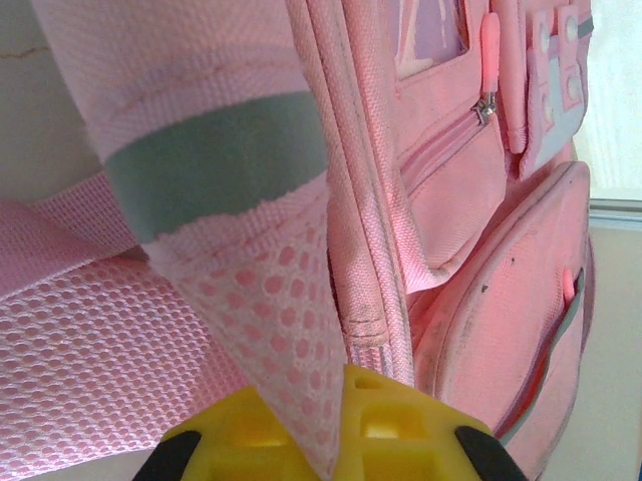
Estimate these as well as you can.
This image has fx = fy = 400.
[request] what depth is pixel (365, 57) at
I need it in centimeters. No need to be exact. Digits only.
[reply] 10
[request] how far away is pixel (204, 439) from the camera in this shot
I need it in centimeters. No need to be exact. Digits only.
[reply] 6
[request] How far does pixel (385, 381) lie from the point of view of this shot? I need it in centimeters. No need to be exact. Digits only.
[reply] 8
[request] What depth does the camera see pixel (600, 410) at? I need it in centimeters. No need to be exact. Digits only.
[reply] 60
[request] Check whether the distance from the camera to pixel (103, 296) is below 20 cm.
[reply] Yes
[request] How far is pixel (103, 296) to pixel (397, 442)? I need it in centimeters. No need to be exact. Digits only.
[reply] 7
